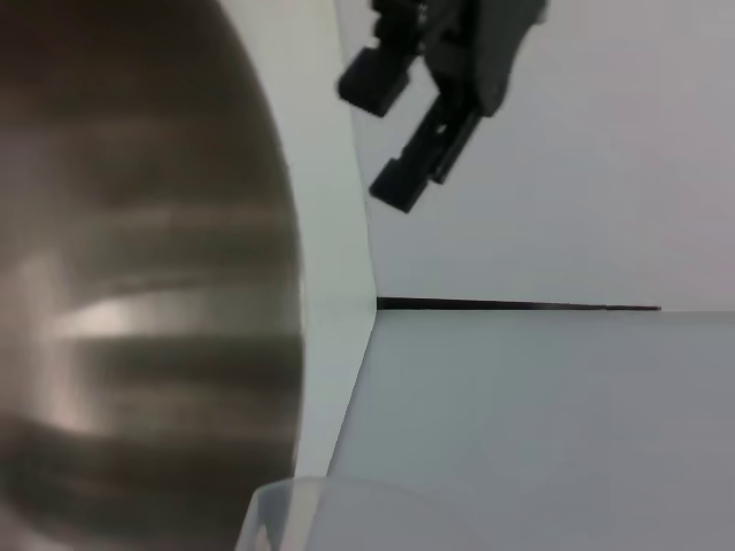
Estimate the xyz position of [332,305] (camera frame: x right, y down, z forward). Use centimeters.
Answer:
(-4.0, 2.7, 65.2)

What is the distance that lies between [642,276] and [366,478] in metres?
0.357

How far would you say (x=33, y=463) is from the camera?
0.243 metres

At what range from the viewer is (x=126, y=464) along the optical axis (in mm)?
262

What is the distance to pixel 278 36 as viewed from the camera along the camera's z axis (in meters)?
0.515

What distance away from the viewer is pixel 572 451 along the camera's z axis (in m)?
0.620

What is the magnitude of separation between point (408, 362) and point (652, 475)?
0.269 meters

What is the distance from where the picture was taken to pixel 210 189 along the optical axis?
26.0 cm

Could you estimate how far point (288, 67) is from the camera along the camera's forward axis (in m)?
0.538

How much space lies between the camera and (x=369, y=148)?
0.731 meters

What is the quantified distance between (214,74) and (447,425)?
503mm

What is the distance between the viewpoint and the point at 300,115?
1.843 ft

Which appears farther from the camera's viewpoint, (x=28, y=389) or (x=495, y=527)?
(x=495, y=527)

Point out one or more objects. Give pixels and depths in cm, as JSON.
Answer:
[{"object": "bowl", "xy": [138, 287], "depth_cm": 26.8}]

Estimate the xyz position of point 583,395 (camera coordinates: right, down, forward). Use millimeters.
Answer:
(201, 114, 674)

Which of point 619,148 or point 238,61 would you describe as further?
point 619,148

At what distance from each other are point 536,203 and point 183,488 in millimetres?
536

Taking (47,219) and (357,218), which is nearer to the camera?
(47,219)
